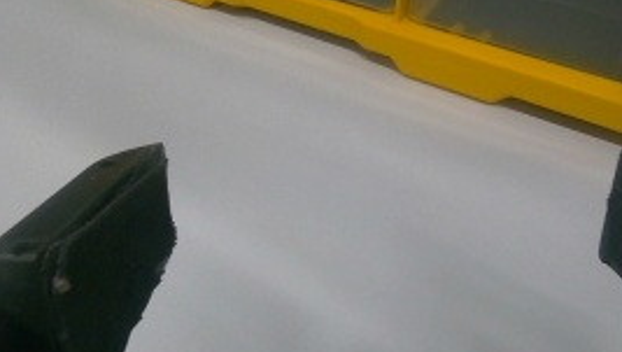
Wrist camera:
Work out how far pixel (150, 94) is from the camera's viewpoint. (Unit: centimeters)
25.9
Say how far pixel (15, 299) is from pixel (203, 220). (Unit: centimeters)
13.7
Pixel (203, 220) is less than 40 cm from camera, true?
Yes.
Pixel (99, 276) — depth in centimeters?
7.2
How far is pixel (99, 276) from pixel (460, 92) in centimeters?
21.7
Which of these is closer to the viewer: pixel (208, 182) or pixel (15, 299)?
pixel (15, 299)
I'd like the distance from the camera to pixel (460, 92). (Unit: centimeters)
25.3
